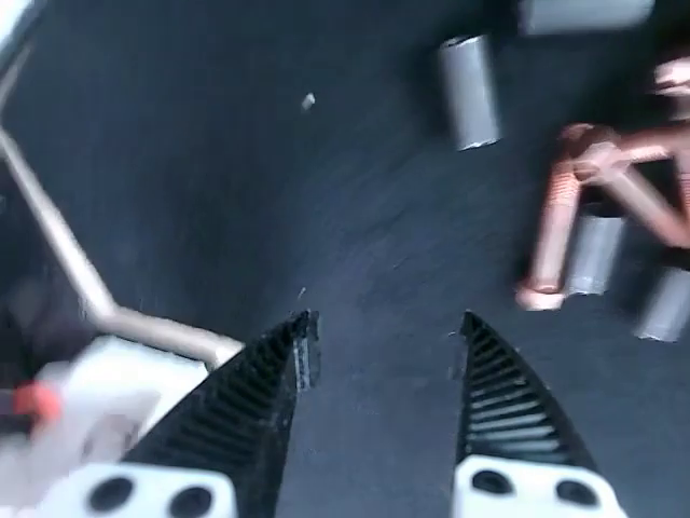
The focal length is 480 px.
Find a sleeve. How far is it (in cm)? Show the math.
Location: (596, 254)
Opposite edges: (582, 293), (602, 216)
Span in the image = √((602 − 582)² + (293 − 216)²) = 80 px
Real span ≈ 3.4 cm
Depth = focal length × real span ÷ span in the image = 480 × 3.4 ÷ 80 = 20.4 cm
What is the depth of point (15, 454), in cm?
22.7
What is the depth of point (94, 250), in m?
0.223
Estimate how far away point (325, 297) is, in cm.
22.6
